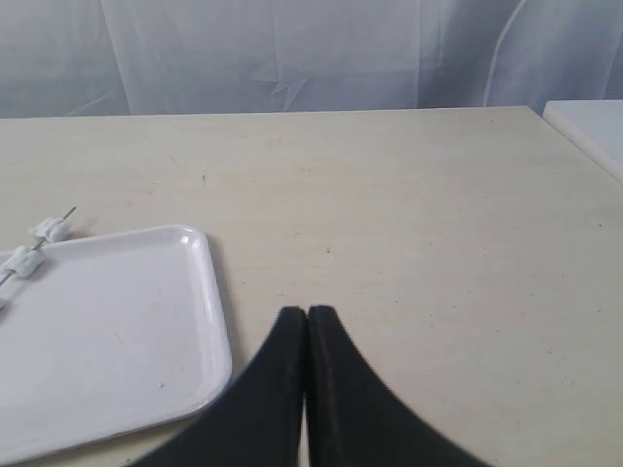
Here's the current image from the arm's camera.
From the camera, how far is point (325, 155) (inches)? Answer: The camera is 22.1 inches from point (325, 155).
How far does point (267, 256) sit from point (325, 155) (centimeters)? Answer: Roughly 19.5 centimeters.
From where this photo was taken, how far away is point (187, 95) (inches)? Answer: Around 30.7 inches.
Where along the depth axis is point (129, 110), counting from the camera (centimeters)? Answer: Its depth is about 79.6 centimeters.
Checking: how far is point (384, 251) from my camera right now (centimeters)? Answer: 41.2 centimeters from the camera.
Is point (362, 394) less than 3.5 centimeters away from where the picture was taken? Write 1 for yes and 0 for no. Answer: 0
